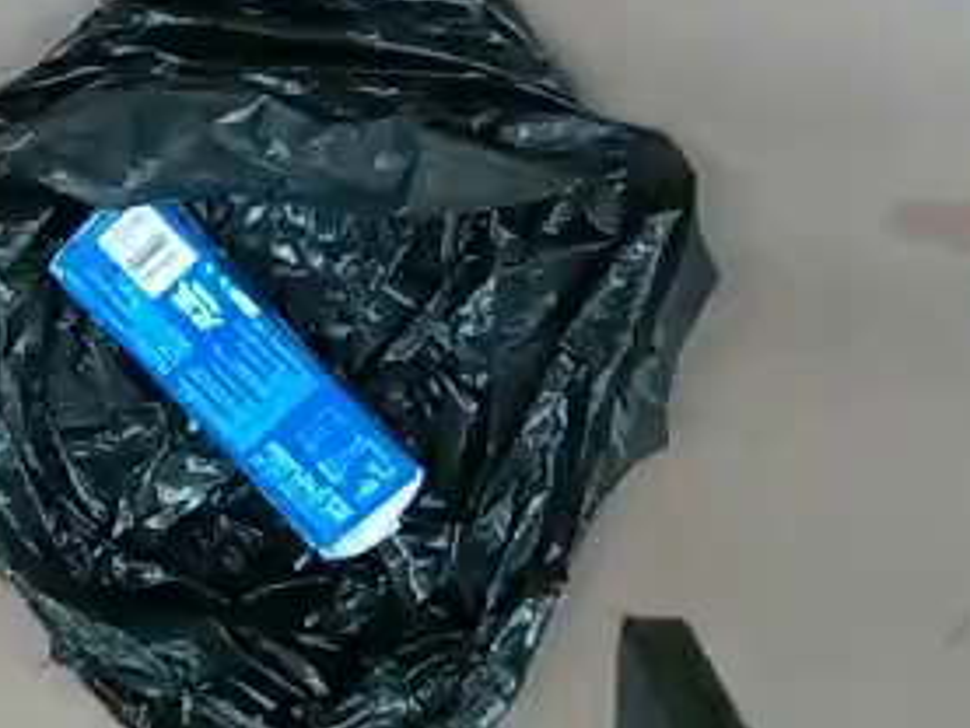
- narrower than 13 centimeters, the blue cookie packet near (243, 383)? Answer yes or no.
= Yes.
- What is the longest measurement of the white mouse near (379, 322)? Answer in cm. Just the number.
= White mouse not visible.
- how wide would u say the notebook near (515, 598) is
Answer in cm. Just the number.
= Not found.
